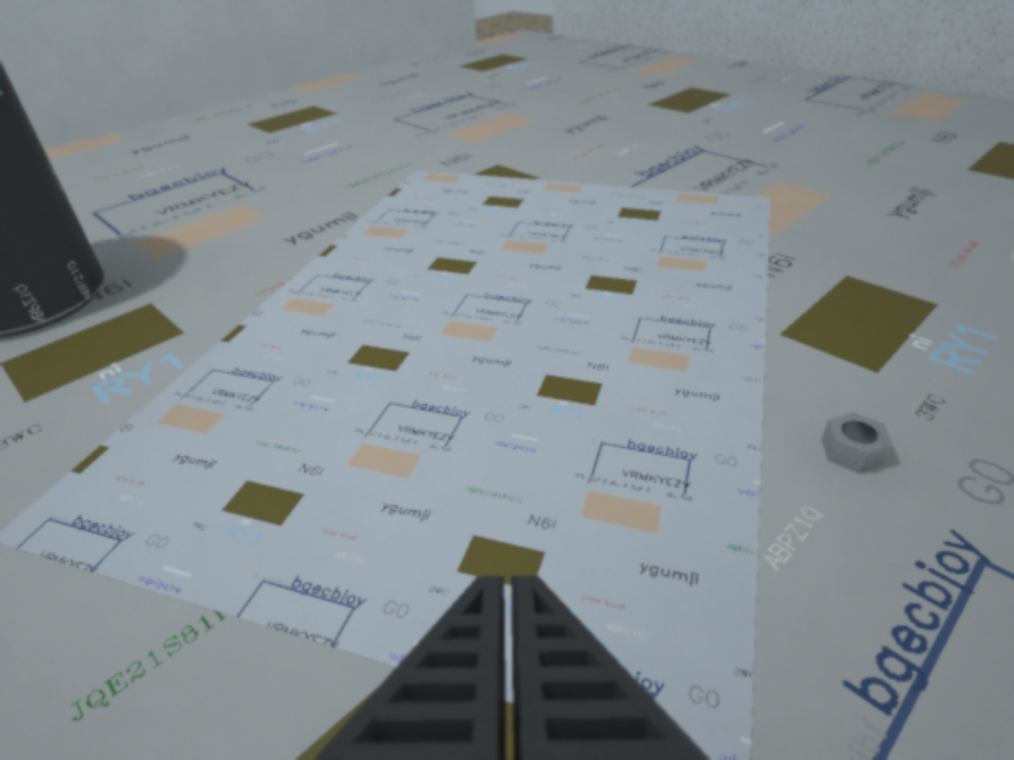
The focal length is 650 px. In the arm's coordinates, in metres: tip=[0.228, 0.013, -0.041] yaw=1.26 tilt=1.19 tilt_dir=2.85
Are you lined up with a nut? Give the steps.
Nut: pixel (854, 452)
Where the gripper would land if it went straight down: (516, 712)
Gap right in the image ≈ 0.101 m
Gap up in the image ≈ 0.069 m
Image right, in the arm's axes = (cos(yaw), sin(yaw)) = (cos(1.26), sin(1.26)) = (0.306, 0.952)
Image up, in the arm's axes = (-sin(yaw), cos(yaw)) = (-0.952, 0.306)
Move = gap right × image right + gap up × image up = 0.101 × (0.306, 0.952) + 0.069 × (-0.952, 0.306) = (-0.035, 0.117) m
Target = tip + move = (0.228, 0.013) + (-0.035, 0.117) = (0.193, 0.130) m
Distance to move = √((-0.035)² + 0.117²) = 0.122 m
Lined up (within 0.02 m)? 0.122 ≥ 0.02, so no
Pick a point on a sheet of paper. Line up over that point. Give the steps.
Sheet of paper: pixel (469, 437)
Where the gripper would land if it went straight down: (516, 712)
Gap right in the image ≈ -0.014 m
Gap up in the image ≈ 0.089 m
Image right, in the arm's axes = (cos(yaw), sin(yaw)) = (cos(1.26), sin(1.26)) = (0.306, 0.952)
Image up, in the arm's axes = (-sin(yaw), cos(yaw)) = (-0.952, 0.306)
Move = gap right × image right + gap up × image up = -0.014 × (0.306, 0.952) + 0.089 × (-0.952, 0.306) = (-0.089, 0.014) m
Target = tip + move = (0.228, 0.013) + (-0.089, 0.014) = (0.139, 0.027) m
Distance to move = √((-0.089)² + 0.014²) = 0.090 m
Lined up before moving (within 0.02 m)? 0.090 ≥ 0.02, so no
